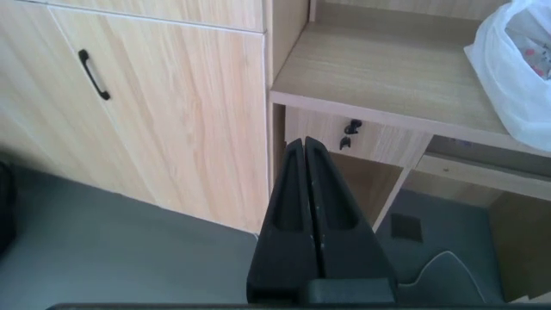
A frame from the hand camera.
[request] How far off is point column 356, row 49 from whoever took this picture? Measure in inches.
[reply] 24.3 inches
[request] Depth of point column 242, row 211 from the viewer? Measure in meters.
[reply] 0.860 meters
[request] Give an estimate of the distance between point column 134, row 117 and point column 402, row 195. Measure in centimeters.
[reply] 99.6 centimeters
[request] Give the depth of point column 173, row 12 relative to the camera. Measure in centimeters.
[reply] 44.9 centimeters
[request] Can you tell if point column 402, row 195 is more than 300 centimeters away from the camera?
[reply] no
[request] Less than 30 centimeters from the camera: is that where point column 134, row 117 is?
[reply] no
